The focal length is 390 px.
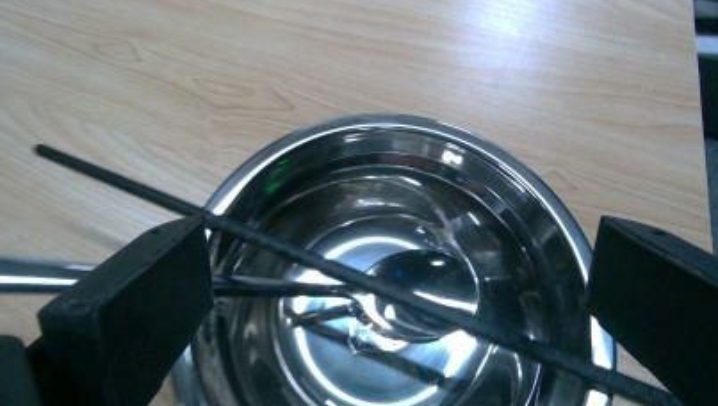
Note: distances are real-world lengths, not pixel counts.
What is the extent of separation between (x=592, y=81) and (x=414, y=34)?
113mm

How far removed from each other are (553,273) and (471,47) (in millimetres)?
167

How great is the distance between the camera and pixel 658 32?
0.846 ft

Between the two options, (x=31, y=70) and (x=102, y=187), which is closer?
(x=102, y=187)

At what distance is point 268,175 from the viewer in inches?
5.54

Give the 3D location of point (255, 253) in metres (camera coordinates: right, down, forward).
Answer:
(-0.038, 0.019, 0.143)

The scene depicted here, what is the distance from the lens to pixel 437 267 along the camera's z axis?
15.4 centimetres

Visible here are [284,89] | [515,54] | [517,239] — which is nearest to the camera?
[517,239]

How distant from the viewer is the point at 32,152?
197 mm

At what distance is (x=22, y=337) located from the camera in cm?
15.6

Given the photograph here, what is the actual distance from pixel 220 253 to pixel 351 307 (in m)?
0.06

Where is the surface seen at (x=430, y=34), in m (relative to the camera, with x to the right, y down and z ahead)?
(0.046, -0.108, 0.249)

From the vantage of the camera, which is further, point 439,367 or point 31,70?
point 31,70

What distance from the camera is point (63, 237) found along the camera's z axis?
17.6cm

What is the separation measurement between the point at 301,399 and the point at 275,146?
9.5 cm

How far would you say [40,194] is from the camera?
0.611 feet

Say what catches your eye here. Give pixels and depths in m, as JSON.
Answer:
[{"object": "steel bowl", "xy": [522, 182], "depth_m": 0.141}]

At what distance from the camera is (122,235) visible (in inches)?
6.99
